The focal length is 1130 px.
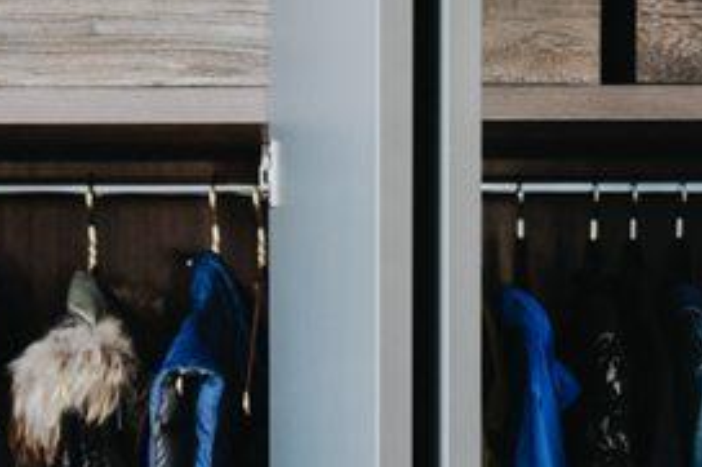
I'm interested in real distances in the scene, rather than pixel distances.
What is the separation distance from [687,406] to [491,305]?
8.7 inches

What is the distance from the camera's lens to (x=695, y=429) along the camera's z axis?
1091 millimetres

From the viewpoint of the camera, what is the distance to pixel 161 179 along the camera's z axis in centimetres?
145

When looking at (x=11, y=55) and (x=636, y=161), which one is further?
(x=636, y=161)

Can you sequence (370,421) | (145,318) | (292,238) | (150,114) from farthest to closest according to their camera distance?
(145,318), (150,114), (292,238), (370,421)

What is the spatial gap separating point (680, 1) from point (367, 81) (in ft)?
2.37

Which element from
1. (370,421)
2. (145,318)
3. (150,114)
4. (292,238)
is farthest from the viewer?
(145,318)

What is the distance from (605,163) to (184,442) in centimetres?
68

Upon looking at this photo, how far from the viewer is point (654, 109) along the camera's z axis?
3.76ft

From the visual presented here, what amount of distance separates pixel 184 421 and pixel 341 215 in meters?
0.57

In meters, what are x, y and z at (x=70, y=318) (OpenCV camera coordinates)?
(-0.31, 0.09, 1.22)

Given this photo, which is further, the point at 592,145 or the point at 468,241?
the point at 592,145

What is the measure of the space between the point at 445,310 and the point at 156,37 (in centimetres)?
71

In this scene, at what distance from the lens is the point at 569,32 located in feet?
3.80

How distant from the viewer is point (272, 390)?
114 cm

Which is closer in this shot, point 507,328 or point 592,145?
point 507,328

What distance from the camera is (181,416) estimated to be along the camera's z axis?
1.13 m

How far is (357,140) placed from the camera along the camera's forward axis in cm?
57

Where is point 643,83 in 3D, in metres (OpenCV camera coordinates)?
(0.29, -0.15, 1.16)

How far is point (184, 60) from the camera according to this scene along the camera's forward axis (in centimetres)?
117

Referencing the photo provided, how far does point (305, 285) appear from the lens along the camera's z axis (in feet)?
2.68

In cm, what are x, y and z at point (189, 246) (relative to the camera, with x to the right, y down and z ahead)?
(-21, 2, 148)

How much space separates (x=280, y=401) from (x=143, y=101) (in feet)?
1.12
